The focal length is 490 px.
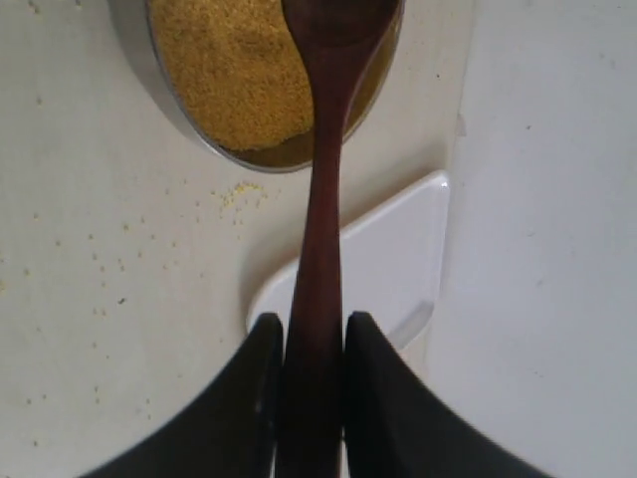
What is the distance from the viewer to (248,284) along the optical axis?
320mm

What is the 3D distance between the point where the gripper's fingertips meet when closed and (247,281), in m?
0.203

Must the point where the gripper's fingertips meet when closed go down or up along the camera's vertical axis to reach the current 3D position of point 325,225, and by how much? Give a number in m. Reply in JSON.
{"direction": "up", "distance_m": 0.030}

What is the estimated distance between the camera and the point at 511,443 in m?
0.564

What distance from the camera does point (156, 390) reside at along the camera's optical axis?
29.0cm

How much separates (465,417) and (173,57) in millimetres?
569

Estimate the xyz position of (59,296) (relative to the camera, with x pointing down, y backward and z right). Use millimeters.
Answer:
(36, -226, -117)

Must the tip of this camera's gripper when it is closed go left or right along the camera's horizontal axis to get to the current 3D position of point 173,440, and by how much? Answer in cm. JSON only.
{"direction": "left", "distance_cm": 1.9}

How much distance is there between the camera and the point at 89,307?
9.43 inches

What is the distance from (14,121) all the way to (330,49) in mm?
137

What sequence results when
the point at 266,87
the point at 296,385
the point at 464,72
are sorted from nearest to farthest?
the point at 296,385 → the point at 266,87 → the point at 464,72

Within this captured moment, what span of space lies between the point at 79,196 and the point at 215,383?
0.165 metres

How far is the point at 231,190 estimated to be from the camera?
0.929ft

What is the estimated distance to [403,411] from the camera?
0.250ft

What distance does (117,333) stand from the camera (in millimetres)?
257

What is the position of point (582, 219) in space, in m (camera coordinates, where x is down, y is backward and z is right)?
(0.001, -0.424, 0.228)

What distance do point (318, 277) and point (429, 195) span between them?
0.384 metres

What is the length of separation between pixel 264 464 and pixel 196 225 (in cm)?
20.3

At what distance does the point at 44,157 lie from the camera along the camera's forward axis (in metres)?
0.202

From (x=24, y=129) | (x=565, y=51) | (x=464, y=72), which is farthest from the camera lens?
(x=464, y=72)

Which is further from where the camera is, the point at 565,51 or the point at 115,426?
the point at 565,51

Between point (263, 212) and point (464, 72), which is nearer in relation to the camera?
point (263, 212)

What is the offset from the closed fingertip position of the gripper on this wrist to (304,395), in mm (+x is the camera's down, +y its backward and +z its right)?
(3, 24, -2)

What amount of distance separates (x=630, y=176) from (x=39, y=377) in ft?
1.377

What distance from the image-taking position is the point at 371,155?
38.1cm

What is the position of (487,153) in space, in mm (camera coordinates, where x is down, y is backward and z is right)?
(-61, -467, 162)

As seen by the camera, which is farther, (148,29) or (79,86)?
(79,86)
